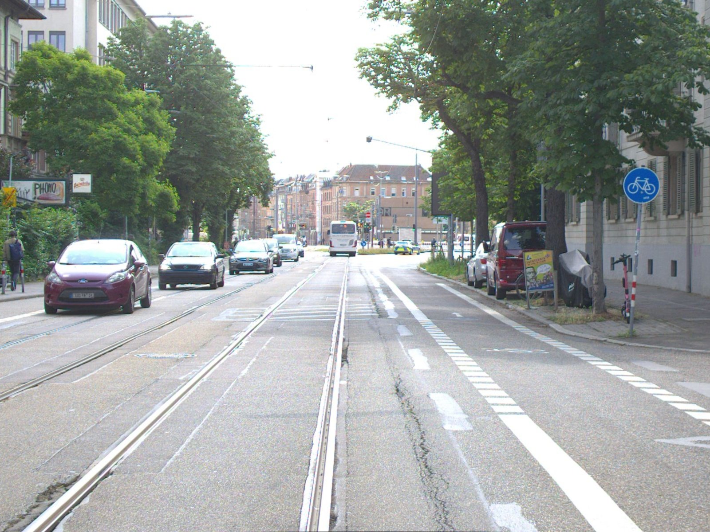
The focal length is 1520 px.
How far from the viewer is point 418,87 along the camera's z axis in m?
49.7

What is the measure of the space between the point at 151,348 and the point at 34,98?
169 ft

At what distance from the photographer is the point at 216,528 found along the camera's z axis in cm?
792

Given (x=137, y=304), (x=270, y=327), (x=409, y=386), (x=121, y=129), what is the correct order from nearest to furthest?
(x=409, y=386), (x=270, y=327), (x=137, y=304), (x=121, y=129)

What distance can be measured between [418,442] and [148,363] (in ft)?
24.1

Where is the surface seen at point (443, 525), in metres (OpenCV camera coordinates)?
(0.47, 1.37, 8.09)

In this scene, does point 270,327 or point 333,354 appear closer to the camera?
point 333,354

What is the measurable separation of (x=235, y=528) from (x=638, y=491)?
2669 mm

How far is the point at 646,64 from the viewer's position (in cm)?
2937

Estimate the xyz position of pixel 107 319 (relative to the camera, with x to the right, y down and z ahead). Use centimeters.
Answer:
(-446, 96, 2749)

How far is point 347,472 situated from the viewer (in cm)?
984

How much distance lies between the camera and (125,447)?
10.8 meters

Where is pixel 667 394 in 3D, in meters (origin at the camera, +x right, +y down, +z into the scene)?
(3.15, 1.29, 15.29)

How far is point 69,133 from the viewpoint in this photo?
6860 centimetres

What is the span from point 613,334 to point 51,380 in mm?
12807

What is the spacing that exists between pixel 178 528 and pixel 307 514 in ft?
2.57

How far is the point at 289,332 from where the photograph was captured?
24231 mm

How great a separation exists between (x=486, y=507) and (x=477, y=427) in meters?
3.84

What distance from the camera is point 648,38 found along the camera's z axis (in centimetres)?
2871

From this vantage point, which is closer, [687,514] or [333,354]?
[687,514]

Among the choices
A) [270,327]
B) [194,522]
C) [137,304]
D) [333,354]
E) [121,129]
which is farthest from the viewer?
[121,129]

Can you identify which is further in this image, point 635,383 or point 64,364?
point 64,364

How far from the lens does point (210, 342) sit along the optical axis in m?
21.5
